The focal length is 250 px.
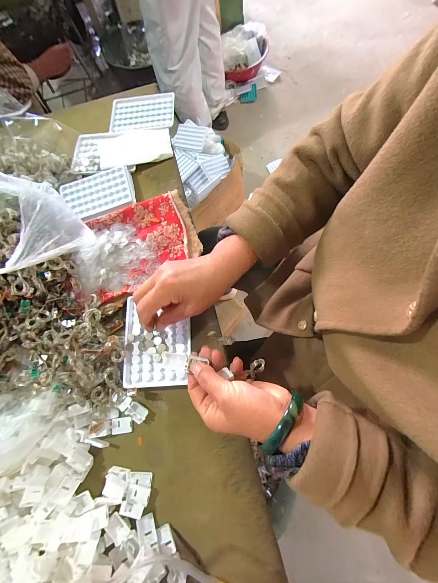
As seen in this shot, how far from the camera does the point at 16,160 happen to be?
44.3cm

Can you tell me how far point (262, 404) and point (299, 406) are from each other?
0.037 metres

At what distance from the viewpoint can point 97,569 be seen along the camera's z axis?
0.258 m

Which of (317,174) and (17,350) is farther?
(17,350)

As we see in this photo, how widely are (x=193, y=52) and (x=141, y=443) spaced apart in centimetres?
130.9

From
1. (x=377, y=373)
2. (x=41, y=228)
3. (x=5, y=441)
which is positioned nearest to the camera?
(x=377, y=373)

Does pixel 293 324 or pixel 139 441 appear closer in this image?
pixel 139 441

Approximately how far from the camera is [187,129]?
0.969 meters

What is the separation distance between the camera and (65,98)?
138.5 cm

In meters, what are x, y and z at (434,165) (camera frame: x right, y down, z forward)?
(0.146, -0.085, 0.169)

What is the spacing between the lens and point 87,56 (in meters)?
1.649

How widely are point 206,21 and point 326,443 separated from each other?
1487 mm

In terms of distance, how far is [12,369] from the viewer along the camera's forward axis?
36.2 centimetres

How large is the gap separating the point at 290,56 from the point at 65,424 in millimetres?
2146

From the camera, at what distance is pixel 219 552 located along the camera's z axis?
0.933 ft

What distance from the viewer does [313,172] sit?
0.950 ft

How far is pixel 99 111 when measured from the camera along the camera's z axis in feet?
1.761

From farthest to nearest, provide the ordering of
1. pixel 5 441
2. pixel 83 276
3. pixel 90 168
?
1. pixel 90 168
2. pixel 83 276
3. pixel 5 441

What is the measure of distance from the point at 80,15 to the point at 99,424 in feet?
8.209

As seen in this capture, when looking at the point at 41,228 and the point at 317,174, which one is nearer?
the point at 317,174

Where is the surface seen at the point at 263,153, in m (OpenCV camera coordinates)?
(0.247, -0.766, 1.379)

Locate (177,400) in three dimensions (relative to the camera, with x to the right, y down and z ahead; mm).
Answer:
(-58, 151, 343)

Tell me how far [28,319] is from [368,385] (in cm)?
42.0
